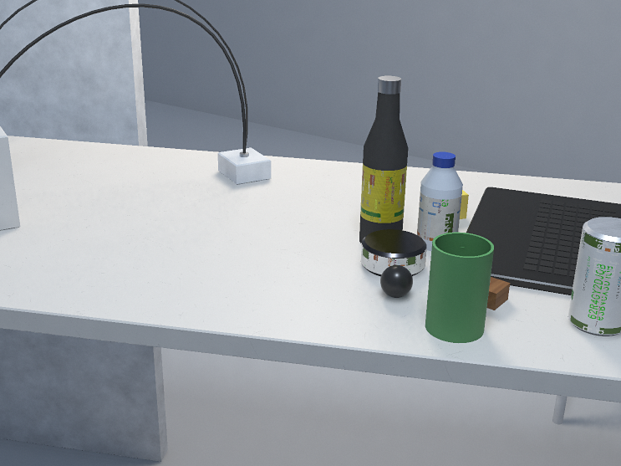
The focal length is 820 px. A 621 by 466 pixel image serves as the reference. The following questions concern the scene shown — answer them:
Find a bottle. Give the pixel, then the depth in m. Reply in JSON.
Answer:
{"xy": [440, 199], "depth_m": 1.092}

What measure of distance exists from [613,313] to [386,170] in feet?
1.111

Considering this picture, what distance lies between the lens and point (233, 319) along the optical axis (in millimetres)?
945

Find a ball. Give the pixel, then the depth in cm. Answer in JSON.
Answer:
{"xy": [396, 281], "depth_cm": 97.6}

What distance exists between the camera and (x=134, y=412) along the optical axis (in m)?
2.052

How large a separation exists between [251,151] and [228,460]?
1027 mm

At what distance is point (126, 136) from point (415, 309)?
3.234 ft

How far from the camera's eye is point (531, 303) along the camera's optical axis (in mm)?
993

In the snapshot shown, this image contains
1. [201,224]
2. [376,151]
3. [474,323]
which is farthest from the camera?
[201,224]

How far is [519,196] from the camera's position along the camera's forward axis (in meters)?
1.291

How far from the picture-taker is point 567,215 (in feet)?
4.000

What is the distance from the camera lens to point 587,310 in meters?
0.917

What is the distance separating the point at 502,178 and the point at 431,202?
0.348m

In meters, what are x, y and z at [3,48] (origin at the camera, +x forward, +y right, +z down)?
(1.728, -0.648, -0.389)

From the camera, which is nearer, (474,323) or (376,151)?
(474,323)

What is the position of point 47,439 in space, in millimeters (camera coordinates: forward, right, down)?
(2144, -692, 543)

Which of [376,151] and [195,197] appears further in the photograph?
[195,197]

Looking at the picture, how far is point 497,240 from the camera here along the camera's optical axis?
113.3 centimetres

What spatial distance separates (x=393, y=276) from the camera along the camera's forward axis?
0.978m

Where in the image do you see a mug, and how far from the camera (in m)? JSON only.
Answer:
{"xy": [459, 287], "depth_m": 0.878}
